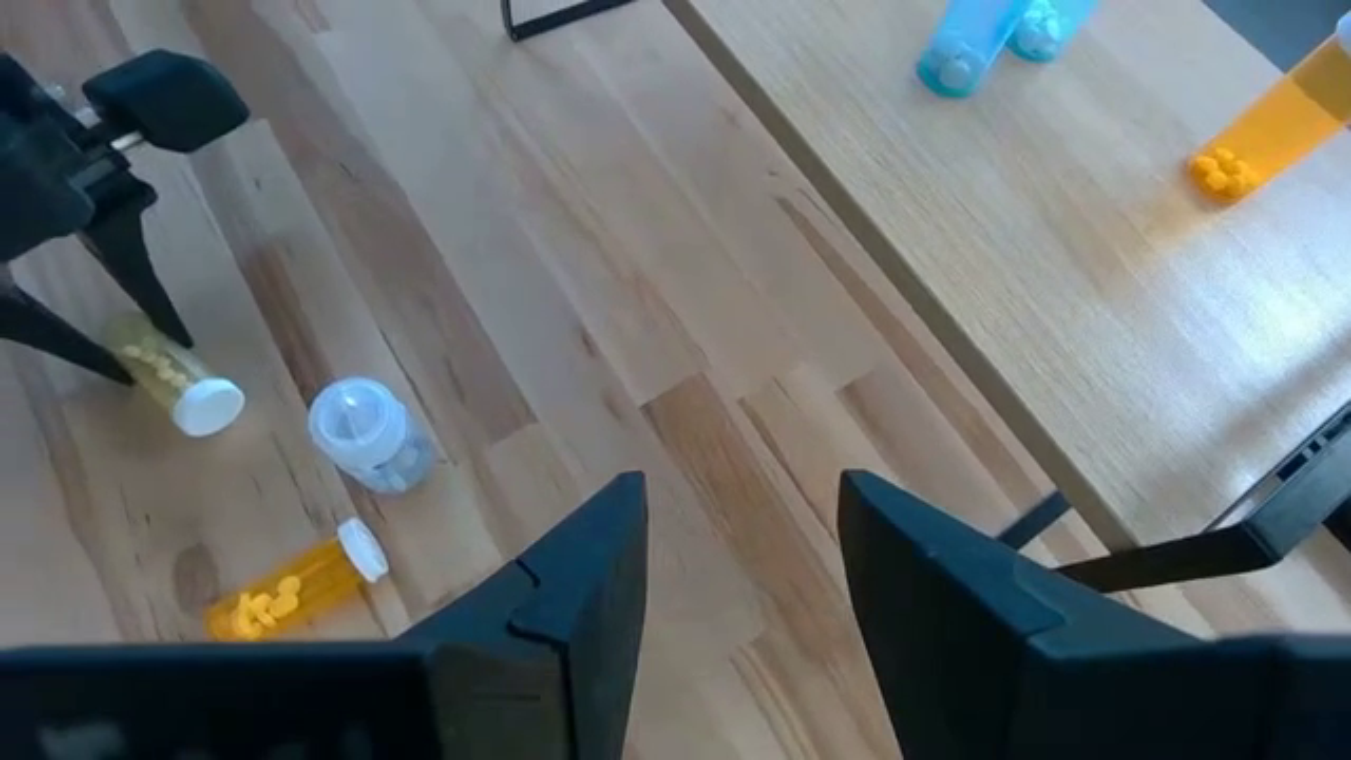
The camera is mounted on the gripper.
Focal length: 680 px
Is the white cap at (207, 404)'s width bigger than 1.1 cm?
Yes.

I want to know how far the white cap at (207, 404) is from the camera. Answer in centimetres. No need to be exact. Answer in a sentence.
The white cap at (207, 404) sits about 30 cm away.

